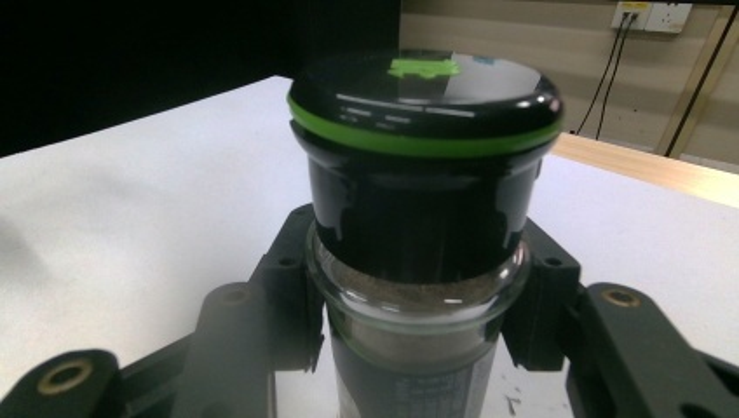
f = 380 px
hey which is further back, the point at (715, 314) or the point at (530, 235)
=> The point at (715, 314)
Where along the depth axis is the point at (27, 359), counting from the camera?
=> 18.2 cm
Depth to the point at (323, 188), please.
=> 6.2 cm
